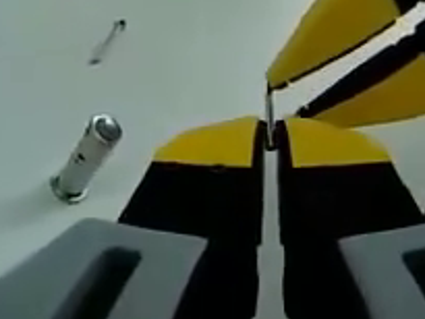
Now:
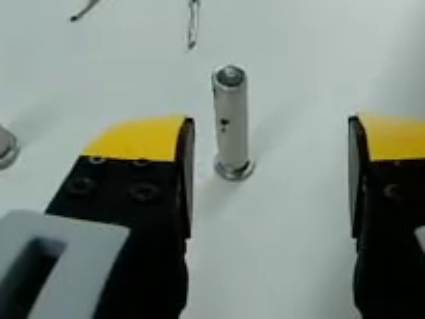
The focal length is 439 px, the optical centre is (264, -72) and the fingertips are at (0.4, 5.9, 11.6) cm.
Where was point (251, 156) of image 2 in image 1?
[85, 191]
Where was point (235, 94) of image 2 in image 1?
[104, 146]
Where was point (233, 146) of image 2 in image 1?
[77, 175]
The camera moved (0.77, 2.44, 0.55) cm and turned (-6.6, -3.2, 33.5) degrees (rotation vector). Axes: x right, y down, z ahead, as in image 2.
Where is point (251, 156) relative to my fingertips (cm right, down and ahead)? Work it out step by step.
Same point in image 1: (85, 191)
Lens distortion: large, but it mostly cancels out here
Corrected for the turn = (85, 191) rotated by (6.6, 3.2, -33.5) degrees = (269, 169)
Disparity in x = 269 - 251 = 18 px
Pixels from centre = 269 - 264 = 5 px
Depth = (focal length * move right - pixels from centre * move ahead) / disparity = (439 * 0.77 - 5 * 0.55) / 18 = (338.03 - 2.75) / 18 = 335.28 / 18 = 18.6 cm
Right of the camera: about -0.6 cm
Down from the camera: about 10.7 cm
From the fingertips = (right, down, depth) - fingertips = (-0.6, 10.7, 18.6) - (0.4, 5.9, 11.6) = (-1.0, 4.8, 7.0) cm
Is that point where the fingertips would close? no
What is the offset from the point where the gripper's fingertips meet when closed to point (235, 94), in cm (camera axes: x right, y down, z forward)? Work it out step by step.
Same point in image 1: (104, 146)
Lens distortion: too large to triangulate
Estimated depth: about 15.4 cm
Right of the camera: about -1.1 cm
Down from the camera: about 6.1 cm
From the fingertips = (right, down, depth) - fingertips = (-1.1, 6.1, 15.4) - (0.4, 5.9, 11.6) = (-1.5, 0.2, 3.8) cm
Is that point where the fingertips would close? no
